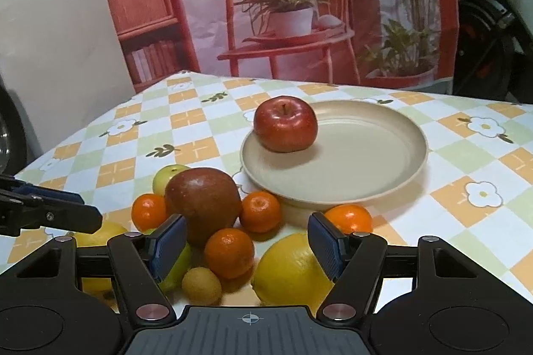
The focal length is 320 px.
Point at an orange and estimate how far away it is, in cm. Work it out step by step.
Location: (229, 249)
Opposite edges: (207, 263), (252, 242)
Apparent size = sqrt((252 - 207)^2 + (263 - 242)^2) = 50 px
True size ≈ 3.7 cm
Distance = focal length * true size / apparent size = 320 * 3.7 / 50 = 23.7 cm
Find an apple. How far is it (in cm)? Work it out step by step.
Location: (286, 122)
Opposite edges: (253, 124), (317, 124)
Apparent size = 317 - 253 = 64 px
True size ≈ 7.0 cm
Distance = focal length * true size / apparent size = 320 * 7.0 / 64 = 35.0 cm
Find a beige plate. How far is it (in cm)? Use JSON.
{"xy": [368, 149], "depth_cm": 33.5}
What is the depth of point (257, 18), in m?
0.92
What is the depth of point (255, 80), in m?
0.61
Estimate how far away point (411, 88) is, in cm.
113.4
